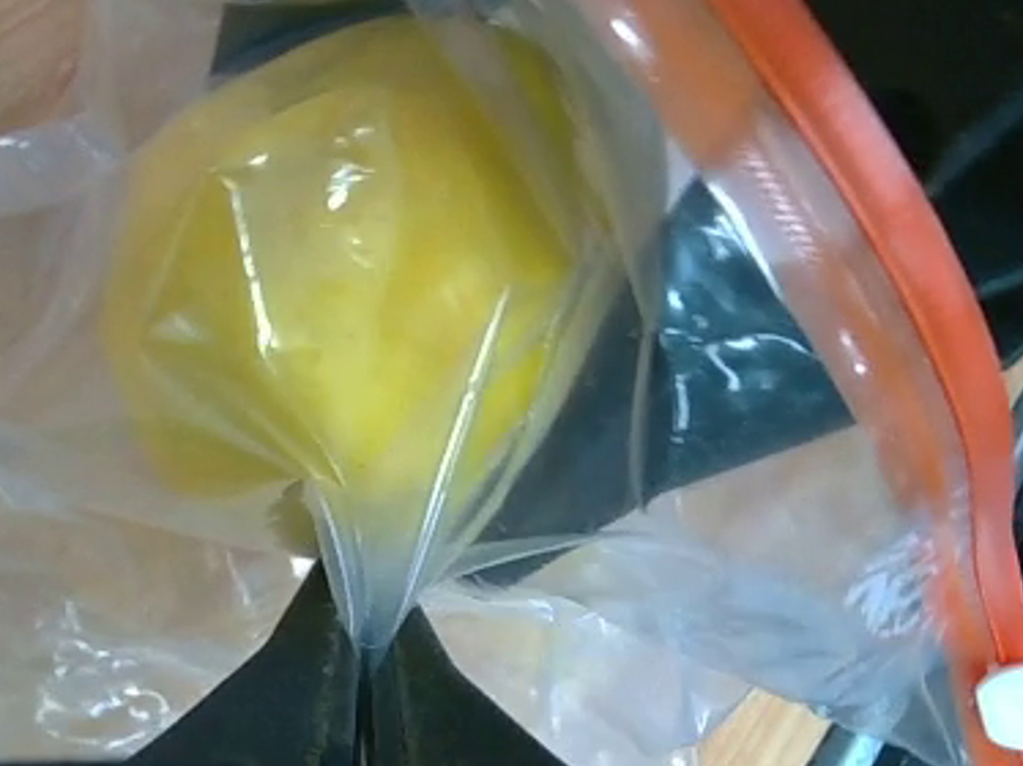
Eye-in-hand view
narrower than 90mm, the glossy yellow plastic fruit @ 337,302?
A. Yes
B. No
A

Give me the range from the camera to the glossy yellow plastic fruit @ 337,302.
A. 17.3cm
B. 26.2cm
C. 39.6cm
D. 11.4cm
D

